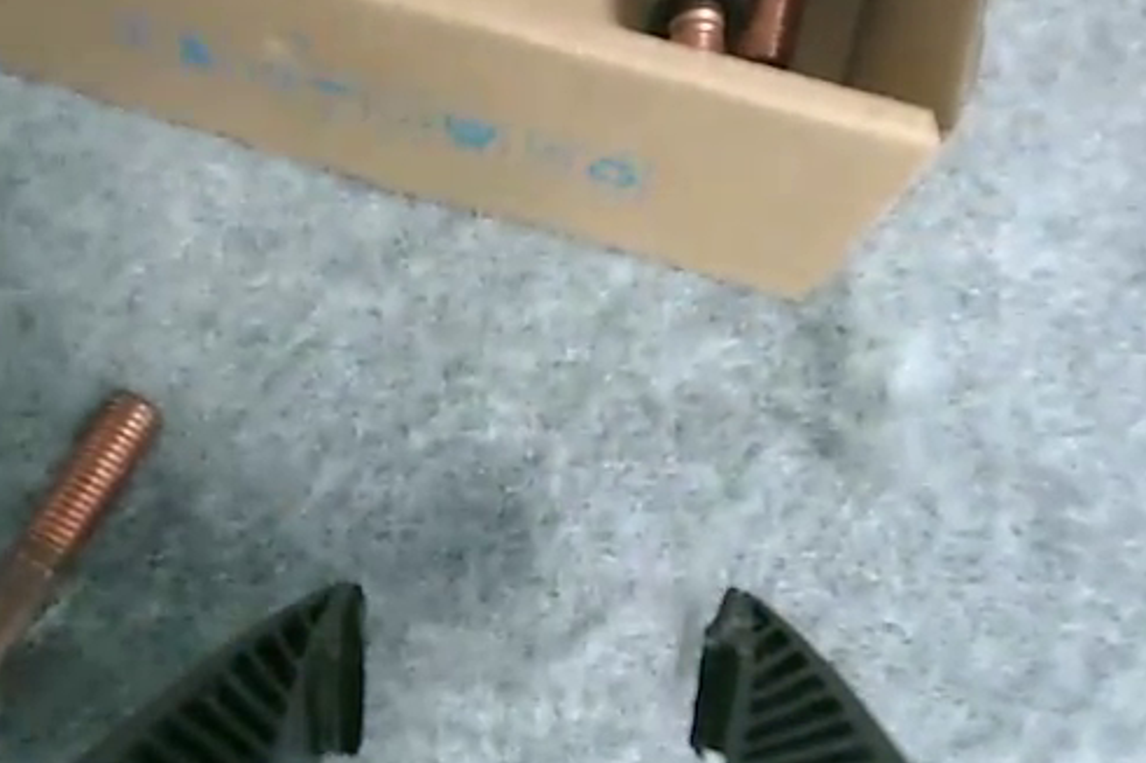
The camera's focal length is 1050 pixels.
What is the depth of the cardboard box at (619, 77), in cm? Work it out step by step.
True span ≈ 14.9 cm
Opposite edges: (36, 77), (974, 77)
Apparent span = 974 - 36 = 938 px
Distance from the camera = focal length · true span / apparent span = 1050 · 14.9 / 938 = 16.7 cm
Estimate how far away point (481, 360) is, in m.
0.176
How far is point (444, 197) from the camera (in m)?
0.182
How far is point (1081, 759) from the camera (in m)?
0.159
